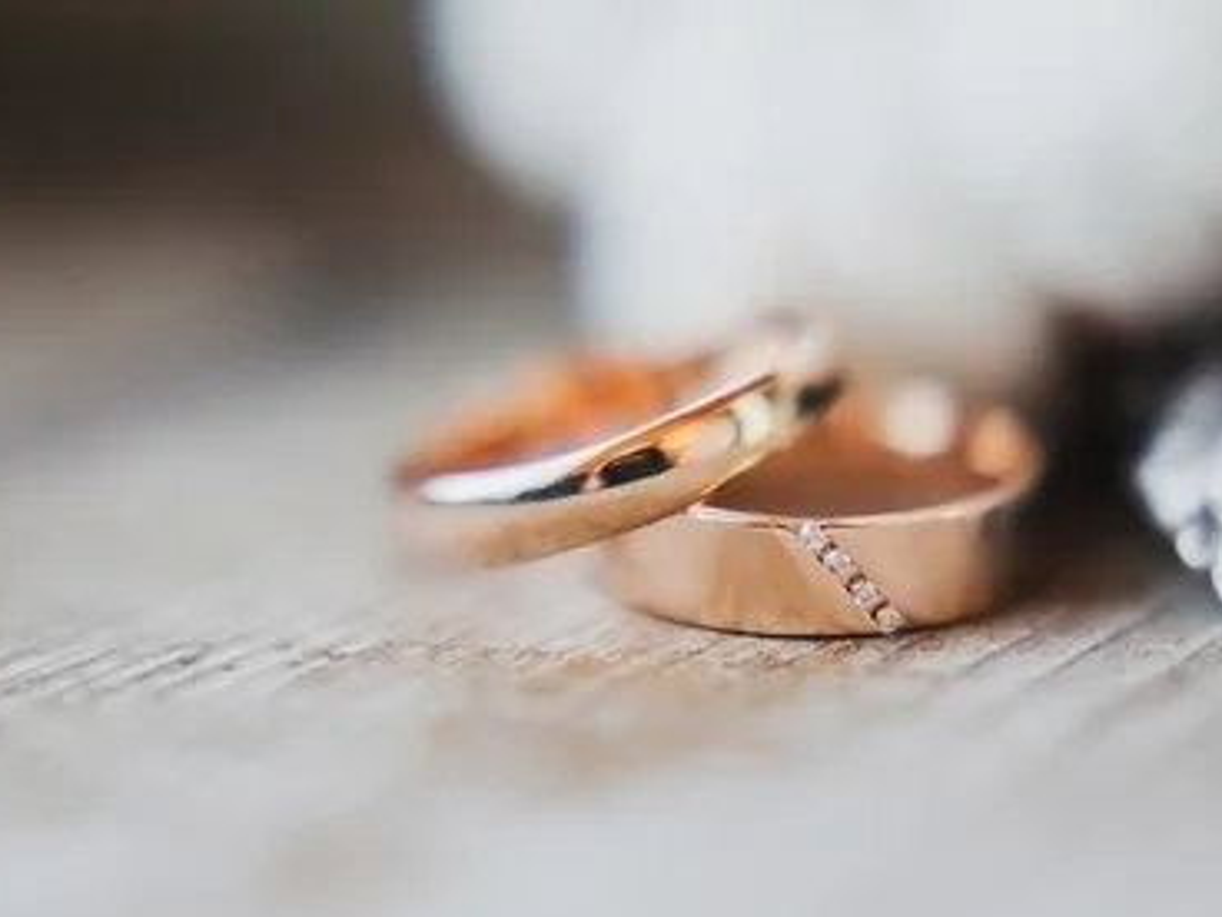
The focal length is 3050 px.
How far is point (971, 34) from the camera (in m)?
0.156
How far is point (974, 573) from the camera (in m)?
0.154
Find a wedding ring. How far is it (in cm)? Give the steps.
Position in the image: (609, 446)
Opposite edges: (400, 523), (835, 363)
Apparent span = √((835 - 400)² + (523 - 363)²) = 463 px
True span ≈ 2.4 cm
Depth = focal length · true span / apparent span = 3050 · 2.4 / 463 = 15.8 cm
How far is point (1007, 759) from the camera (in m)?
0.138
